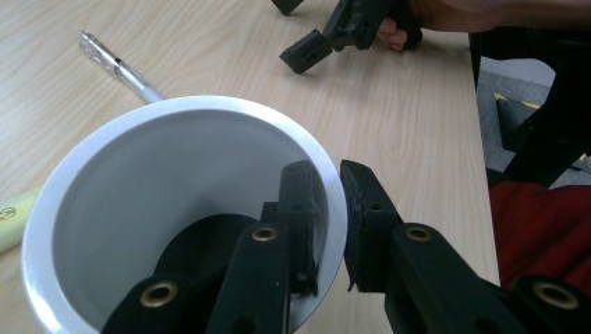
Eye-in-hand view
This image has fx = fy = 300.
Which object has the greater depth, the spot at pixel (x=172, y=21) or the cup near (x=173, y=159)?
The spot at pixel (x=172, y=21)

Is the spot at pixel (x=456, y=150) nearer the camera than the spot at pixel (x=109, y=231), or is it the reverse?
The spot at pixel (x=109, y=231)

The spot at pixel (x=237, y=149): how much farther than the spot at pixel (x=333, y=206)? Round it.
3 cm

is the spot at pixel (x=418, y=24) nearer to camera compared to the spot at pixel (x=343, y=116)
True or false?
False

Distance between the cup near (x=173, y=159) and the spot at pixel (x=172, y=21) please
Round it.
24 cm

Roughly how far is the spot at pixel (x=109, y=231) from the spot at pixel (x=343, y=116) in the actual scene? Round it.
20 cm

